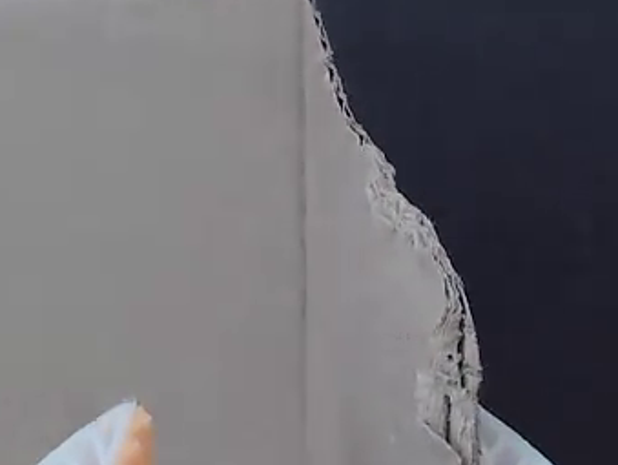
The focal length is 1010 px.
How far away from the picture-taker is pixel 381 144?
31.4 cm

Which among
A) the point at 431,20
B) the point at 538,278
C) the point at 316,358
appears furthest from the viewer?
the point at 431,20

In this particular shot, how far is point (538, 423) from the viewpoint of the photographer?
27.5 cm

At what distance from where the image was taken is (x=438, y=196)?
0.303m

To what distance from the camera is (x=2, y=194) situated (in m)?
0.190

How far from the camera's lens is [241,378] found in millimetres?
184

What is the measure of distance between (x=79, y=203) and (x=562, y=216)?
15.9 centimetres

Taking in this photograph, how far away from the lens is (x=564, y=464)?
10.63 inches

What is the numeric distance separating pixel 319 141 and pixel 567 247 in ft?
0.503

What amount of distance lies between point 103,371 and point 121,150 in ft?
0.144

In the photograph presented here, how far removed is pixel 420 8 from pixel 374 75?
0.094 ft

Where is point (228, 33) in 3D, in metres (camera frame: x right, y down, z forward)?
(-0.014, -0.034, 0.169)

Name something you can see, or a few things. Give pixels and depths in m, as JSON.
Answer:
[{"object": "lid panel", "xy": [17, 227], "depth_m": 0.191}]

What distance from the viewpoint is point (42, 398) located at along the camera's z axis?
0.198m

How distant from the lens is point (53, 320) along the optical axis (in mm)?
193

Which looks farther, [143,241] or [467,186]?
[467,186]

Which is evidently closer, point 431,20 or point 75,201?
point 75,201

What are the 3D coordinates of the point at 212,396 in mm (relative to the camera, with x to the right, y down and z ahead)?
(-18, 31, 187)
